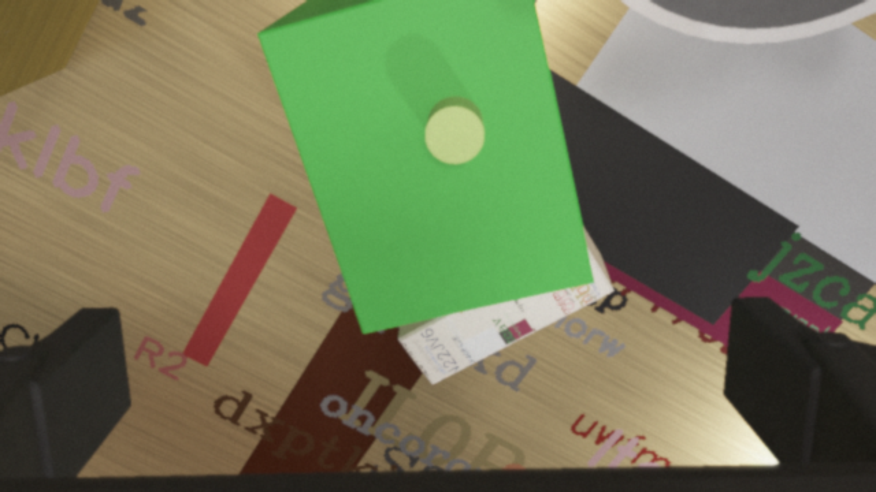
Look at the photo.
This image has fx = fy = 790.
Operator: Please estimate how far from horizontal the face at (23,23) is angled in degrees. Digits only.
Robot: 90
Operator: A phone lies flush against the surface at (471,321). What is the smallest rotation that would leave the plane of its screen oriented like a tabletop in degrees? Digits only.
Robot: 0
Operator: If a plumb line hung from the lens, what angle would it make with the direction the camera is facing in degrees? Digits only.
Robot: 24
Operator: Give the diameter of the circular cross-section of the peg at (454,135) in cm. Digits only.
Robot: 1.2
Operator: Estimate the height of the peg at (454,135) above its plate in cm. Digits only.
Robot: 0.9
